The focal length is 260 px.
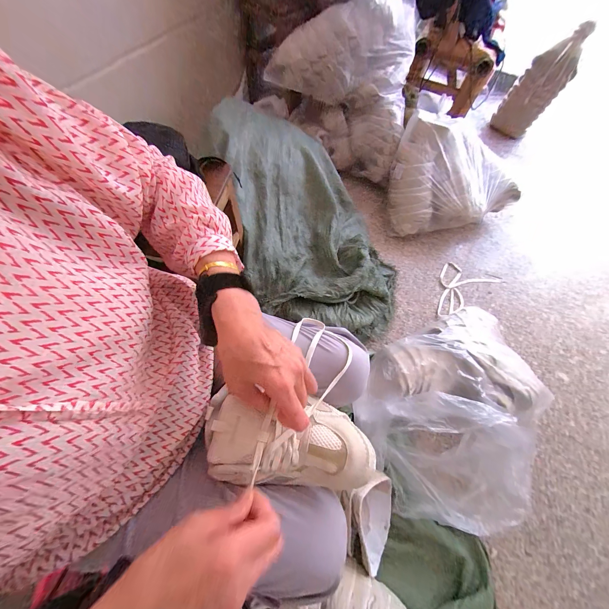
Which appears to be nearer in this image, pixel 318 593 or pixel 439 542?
pixel 318 593

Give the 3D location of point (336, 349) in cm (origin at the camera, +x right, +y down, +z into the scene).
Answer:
(4.7, 6.7, 37.9)

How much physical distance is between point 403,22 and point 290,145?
0.54 meters

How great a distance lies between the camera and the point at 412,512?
61.9 cm

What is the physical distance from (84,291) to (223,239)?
143mm

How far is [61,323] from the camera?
0.659 feet

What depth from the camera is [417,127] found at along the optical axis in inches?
35.61

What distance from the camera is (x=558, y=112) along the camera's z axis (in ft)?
3.83

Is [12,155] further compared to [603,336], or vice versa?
[603,336]

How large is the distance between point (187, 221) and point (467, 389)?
0.71 m

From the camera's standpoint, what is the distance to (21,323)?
179mm

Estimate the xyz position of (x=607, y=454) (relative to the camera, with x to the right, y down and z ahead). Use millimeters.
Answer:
(868, 430, 736)

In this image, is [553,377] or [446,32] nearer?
[553,377]

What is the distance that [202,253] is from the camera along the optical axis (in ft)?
0.93

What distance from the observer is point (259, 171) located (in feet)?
2.44

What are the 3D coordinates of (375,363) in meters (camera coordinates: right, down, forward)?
(0.196, 0.162, 0.706)

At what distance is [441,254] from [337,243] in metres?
0.45

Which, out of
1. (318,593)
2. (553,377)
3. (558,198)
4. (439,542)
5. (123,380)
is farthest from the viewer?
(558,198)

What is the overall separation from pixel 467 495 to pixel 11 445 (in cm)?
85.9

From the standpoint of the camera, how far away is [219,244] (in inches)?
11.51

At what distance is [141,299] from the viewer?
26.8 cm

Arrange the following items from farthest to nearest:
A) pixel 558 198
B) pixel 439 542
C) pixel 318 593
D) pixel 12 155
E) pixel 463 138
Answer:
pixel 558 198 → pixel 463 138 → pixel 439 542 → pixel 318 593 → pixel 12 155

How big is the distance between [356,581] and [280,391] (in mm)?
569
